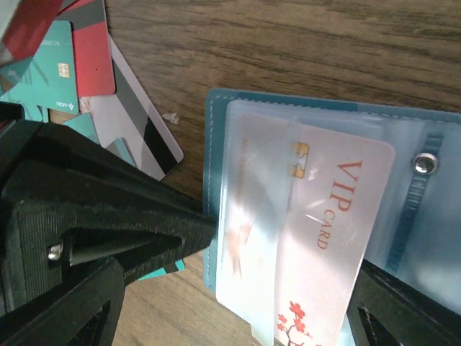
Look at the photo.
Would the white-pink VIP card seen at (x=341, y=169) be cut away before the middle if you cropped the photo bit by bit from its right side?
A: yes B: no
A: yes
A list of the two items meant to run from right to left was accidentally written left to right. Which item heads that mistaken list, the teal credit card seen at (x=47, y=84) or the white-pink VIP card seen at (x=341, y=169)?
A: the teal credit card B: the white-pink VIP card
A: the teal credit card
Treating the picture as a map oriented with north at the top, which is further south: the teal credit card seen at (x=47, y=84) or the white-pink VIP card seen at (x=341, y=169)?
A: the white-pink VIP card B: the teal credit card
A: the white-pink VIP card
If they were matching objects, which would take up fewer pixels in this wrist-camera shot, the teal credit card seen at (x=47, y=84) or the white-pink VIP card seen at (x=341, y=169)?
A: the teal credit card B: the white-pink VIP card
A: the teal credit card
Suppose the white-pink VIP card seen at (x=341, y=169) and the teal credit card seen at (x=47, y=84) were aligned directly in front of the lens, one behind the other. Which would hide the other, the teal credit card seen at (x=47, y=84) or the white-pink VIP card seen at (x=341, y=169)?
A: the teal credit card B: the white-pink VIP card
B: the white-pink VIP card
